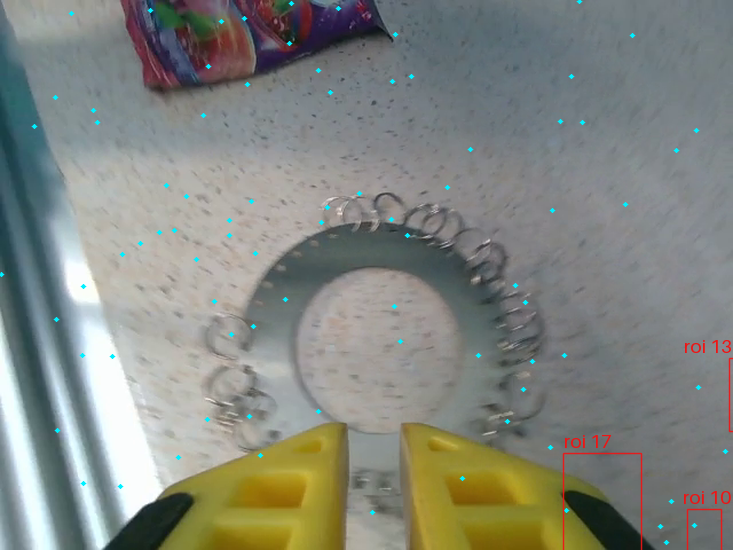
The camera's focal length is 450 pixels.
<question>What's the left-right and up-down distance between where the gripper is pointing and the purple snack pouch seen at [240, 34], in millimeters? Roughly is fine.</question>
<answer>Shift 83 millimeters to the left and 87 millimeters up.</answer>
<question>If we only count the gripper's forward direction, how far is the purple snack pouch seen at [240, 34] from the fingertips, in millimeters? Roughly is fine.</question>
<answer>Roughly 253 millimeters.</answer>
